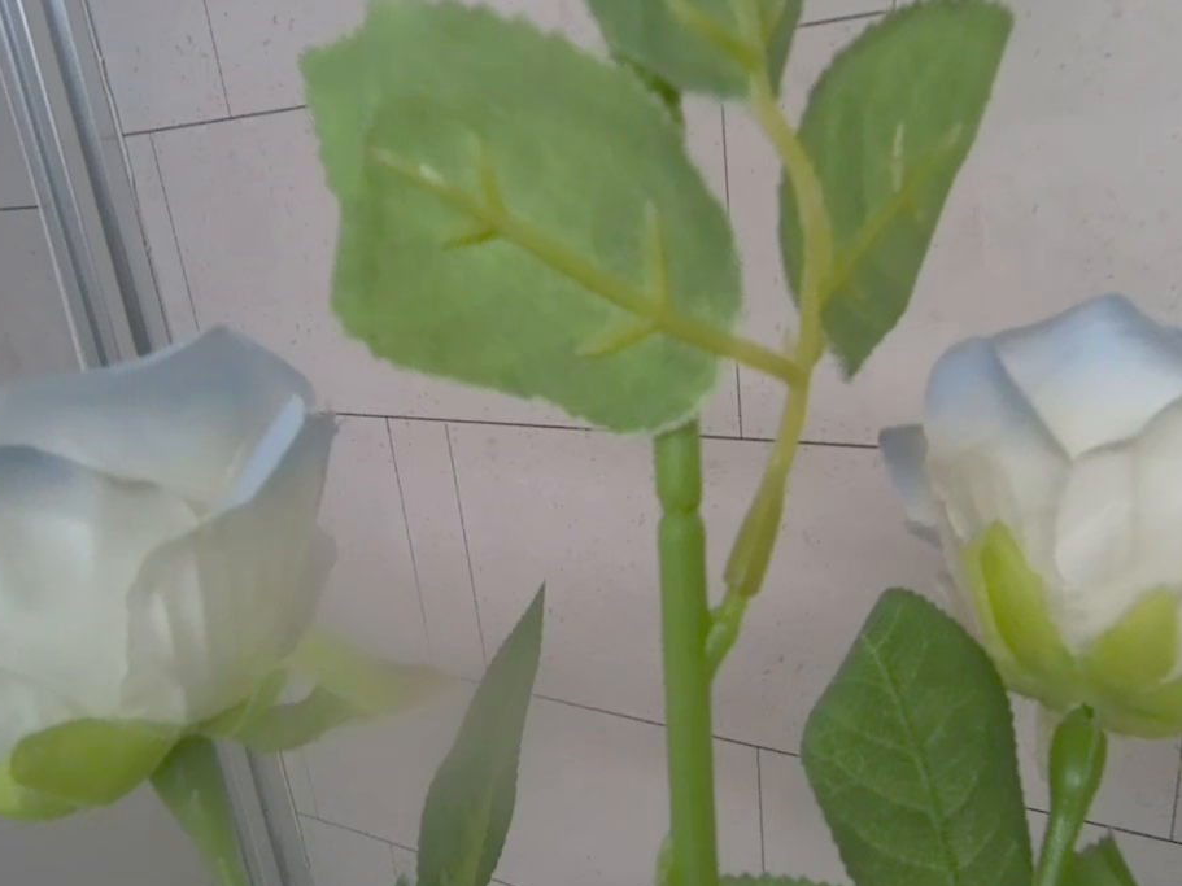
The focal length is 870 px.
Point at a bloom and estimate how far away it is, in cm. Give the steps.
Position in the image: (34, 579)
Endpoints: (0, 390), (123, 791)
Span in the image = sqrt((123 - 0)**2 + (791 - 390)**2) = 419 px
True span ~ 5.1 cm
Distance = focal length * true span / span in the image = 870 * 5.1 / 419 = 10.6 cm
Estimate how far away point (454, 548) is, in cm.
42.0
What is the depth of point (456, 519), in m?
0.41
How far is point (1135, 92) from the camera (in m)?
0.24
